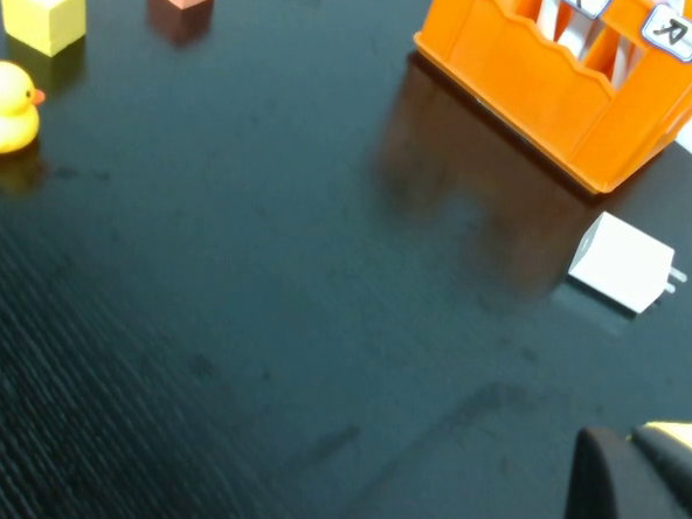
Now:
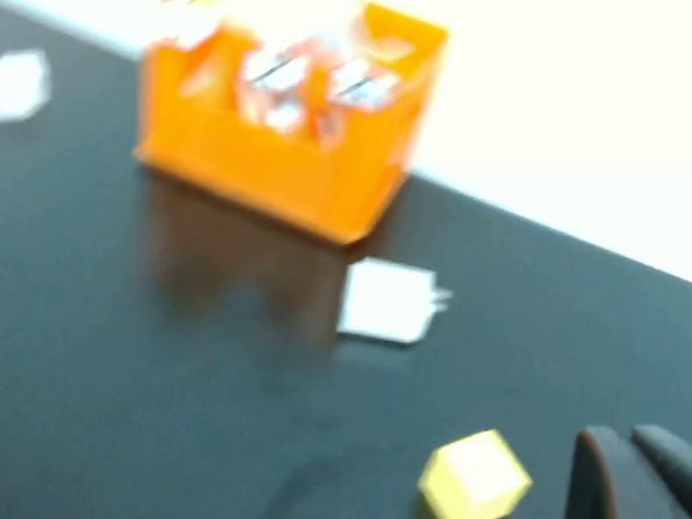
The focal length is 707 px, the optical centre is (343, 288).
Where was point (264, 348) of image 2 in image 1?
[487, 264]
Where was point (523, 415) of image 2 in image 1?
out of view
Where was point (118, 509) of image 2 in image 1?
[327, 357]
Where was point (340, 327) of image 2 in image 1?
[571, 272]
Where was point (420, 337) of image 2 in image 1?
[644, 310]
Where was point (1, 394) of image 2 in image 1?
[250, 219]
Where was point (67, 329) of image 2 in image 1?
[316, 182]
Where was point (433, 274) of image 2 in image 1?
[672, 252]
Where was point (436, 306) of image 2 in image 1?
[668, 286]
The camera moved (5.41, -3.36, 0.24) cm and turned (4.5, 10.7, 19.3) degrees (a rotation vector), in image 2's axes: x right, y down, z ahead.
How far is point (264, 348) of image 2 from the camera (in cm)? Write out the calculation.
In image 1: (487, 264)
Lens distortion: small
With the camera's turn undone = (487, 264) rotated by (-4.5, -10.7, -19.3) degrees = (349, 295)
Shift in x = 349 - 264 = 85 px
Pixels from centre = 349 - 343 = 6 px
Depth = (focal length · move right - pixels from centre · move ahead) / shift = (707 · 5.41 - 6 · 0.24) / 85 = (3824.87 - 1.44) / 85 = 3823.43 / 85 = 45.0 cm
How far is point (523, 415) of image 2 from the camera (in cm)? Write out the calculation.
In image 1: out of view, so can't triangulate
Depth by eye ≈ 46.0 cm
